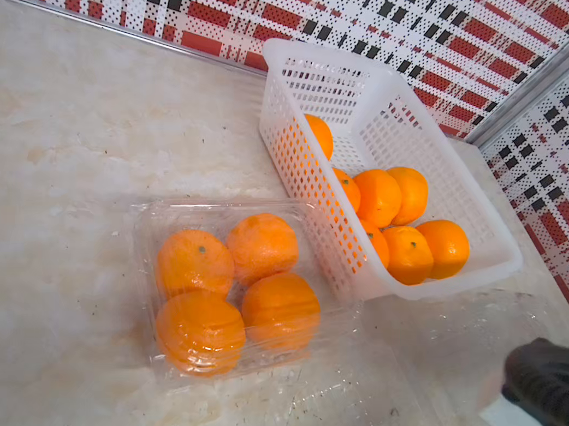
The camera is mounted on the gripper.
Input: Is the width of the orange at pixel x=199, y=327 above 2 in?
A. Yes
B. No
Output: A. Yes
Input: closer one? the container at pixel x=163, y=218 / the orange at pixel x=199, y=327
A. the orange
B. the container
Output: A. the orange
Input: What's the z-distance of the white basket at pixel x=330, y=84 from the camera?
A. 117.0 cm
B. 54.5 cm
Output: B. 54.5 cm
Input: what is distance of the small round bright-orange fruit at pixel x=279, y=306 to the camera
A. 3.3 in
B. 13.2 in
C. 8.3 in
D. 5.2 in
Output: B. 13.2 in
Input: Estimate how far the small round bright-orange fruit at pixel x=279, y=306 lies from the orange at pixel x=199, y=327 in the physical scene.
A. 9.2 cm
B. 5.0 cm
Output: A. 9.2 cm
